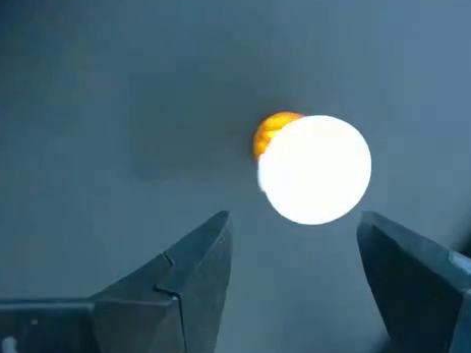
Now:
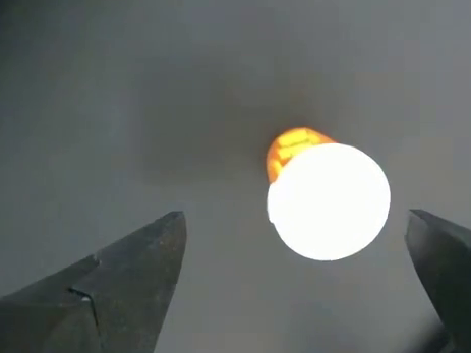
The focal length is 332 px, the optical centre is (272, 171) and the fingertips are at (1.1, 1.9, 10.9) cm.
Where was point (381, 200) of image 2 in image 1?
[362, 168]
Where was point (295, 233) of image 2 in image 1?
[286, 200]
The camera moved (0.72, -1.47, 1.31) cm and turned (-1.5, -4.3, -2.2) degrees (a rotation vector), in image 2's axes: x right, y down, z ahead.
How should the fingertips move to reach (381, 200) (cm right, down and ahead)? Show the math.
Match in image 1: (362, 168)
Lens distortion: small
Corrected for the turn = (362, 168) rotated by (1.5, 4.3, 2.2) degrees = (390, 163)
Shift in y = 163 - 200 = -37 px
Pixels from centre = 163 - 171 = -8 px
Depth = (focal length * move down - pixels from centre * move ahead) / shift = (332 * (-1.47) - (-8) * 1.31) / (-37) = (-488.04 - (-10.48)) / (-37) = -477.56 / (-37) = 12.9 cm
Right of the camera = (x - centre x) * depth / focal length = (381 - 272) * 12.9 / 332 = 4.2 cm
Down from the camera = (y - centre y) * depth / focal length = (200 - 171) * 12.9 / 332 = 1.1 cm
From the fingertips = (right, down, depth) - fingertips = (4.2, 1.1, 12.9) - (1.1, 1.9, 10.9) = (3.1, -0.8, 2.0) cm
Would closing now pinch that exact spot? no
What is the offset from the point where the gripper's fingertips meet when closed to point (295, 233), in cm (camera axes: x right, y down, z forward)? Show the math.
Match in image 1: (286, 200)
Lens distortion: small
Corrected for the turn = (286, 200) rotated by (1.5, 4.3, 2.2) degrees = (310, 192)
Shift in y = 192 - 233 = -41 px
Pixels from centre = 192 - 171 = 21 px
Depth = (focal length * move down - pixels from centre * move ahead) / shift = (332 * (-1.47) - 21 * 1.31) / (-41) = (-488.04 - 27.51) / (-41) = -515.55 / (-41) = 12.6 cm
Right of the camera = (x - centre x) * depth / focal length = (295 - 272) * 12.6 / 332 = 0.9 cm
Down from the camera = (y - centre y) * depth / focal length = (233 - 171) * 12.6 / 332 = 2.4 cm
From the fingertips = (right, down, depth) - fingertips = (0.9, 2.4, 12.6) - (1.1, 1.9, 10.9) = (-0.2, 0.5, 1.7) cm
Would closing now pinch that exact spot? maybe
